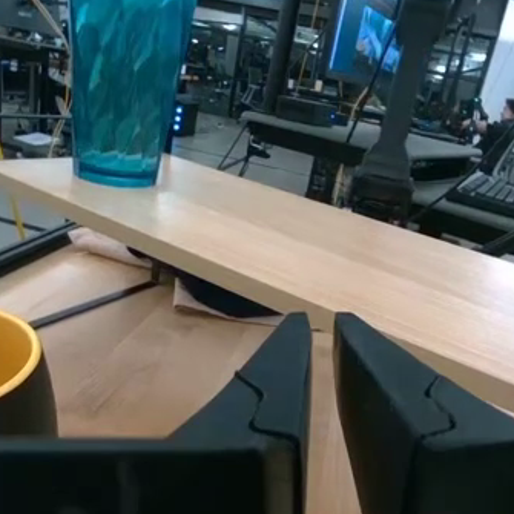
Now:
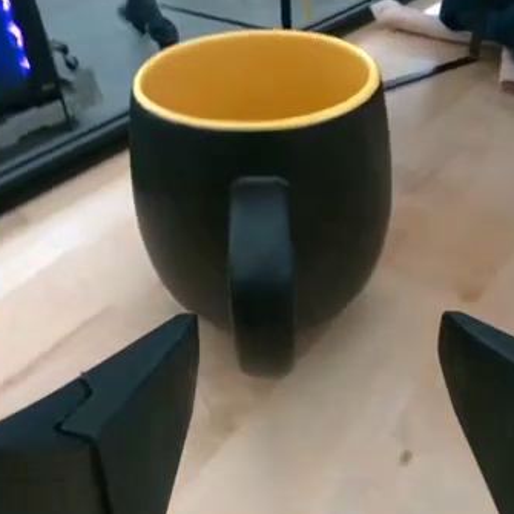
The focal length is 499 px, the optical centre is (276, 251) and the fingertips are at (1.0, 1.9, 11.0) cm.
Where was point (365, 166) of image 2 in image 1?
[29, 426]
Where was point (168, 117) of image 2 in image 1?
out of view
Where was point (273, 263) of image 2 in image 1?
out of view
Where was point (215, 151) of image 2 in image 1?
out of view
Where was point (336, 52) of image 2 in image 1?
[1, 324]
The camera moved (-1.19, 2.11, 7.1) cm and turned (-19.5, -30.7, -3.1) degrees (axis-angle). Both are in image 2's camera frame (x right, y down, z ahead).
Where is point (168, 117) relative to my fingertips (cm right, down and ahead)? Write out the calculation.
Same point in image 1: out of view, so can't triangulate
Estimated depth ≈ 15.0 cm
Right of the camera = (x − centre x) × depth / focal length = (168 − 276) × 15.0 / 499 = -3.2 cm
Down from the camera = (y − centre y) × depth / focal length = (117 − 251) × 15.0 / 499 = -4.0 cm
From the fingertips = (right, down, depth) − fingertips = (-3.2, -4.0, 15.0) − (1.0, 1.9, 11.0) = (-4.2, -5.9, 4.0) cm
Between the fingers? no
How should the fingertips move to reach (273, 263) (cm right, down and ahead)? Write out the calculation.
Same point in image 1: out of view, so can't triangulate
Estimated depth ≈ 13.4 cm
Right of the camera = (x − centre x) × depth / focal length = (273 − 276) × 13.4 / 499 = -0.1 cm
Down from the camera = (y − centre y) × depth / focal length = (263 − 251) × 13.4 / 499 = 0.3 cm
From the fingertips = (right, down, depth) − fingertips = (-0.1, 0.3, 13.4) − (1.0, 1.9, 11.0) = (-1.1, -1.6, 2.4) cm
Between the fingers? no
